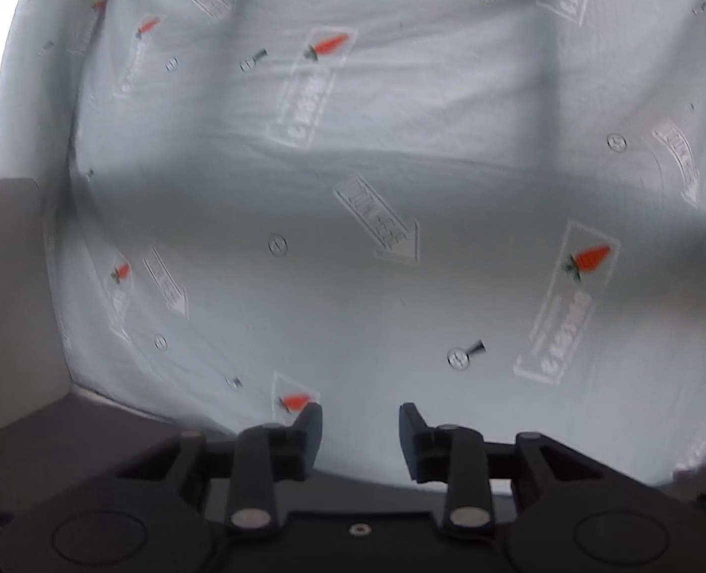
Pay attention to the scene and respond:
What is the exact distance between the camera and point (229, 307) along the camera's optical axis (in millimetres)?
596

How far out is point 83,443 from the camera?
23.01 inches

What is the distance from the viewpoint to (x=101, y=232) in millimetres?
697

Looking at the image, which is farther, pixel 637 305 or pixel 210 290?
pixel 210 290

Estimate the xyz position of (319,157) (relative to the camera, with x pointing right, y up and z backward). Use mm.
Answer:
(-50, 193, -531)

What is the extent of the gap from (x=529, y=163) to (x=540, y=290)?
17.6 centimetres

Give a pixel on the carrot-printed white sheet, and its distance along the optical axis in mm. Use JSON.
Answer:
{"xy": [405, 197], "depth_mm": 501}

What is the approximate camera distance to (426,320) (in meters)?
0.50

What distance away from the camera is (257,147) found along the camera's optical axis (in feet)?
1.83

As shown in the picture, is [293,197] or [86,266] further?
[86,266]

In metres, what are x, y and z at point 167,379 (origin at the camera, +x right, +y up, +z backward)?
(-0.391, -0.187, -0.696)

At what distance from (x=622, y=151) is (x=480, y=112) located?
0.22 metres

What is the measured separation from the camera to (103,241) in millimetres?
698

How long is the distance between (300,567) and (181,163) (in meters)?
0.69

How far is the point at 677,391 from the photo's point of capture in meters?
0.44

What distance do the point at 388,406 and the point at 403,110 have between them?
17.17 inches

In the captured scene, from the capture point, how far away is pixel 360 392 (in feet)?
1.78
